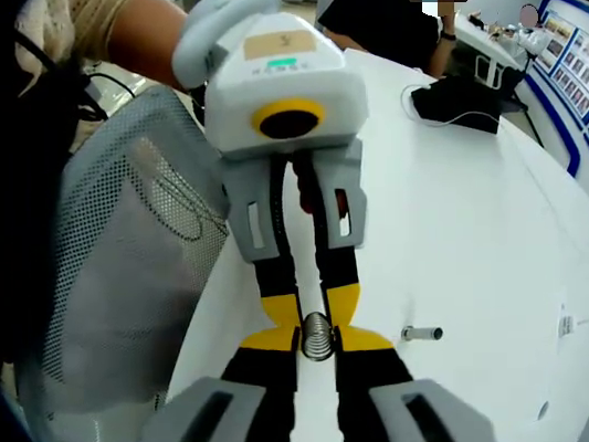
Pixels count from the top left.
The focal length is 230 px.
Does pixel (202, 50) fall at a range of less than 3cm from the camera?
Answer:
No
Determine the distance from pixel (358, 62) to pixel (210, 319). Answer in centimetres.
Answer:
Approximately 55.9cm
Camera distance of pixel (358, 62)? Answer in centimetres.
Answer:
Approximately 42.8cm
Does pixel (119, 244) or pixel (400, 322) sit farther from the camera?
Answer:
Pixel (400, 322)
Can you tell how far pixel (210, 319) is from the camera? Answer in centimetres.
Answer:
Approximately 21.4cm
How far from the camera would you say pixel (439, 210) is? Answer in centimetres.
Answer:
Approximately 26.8cm
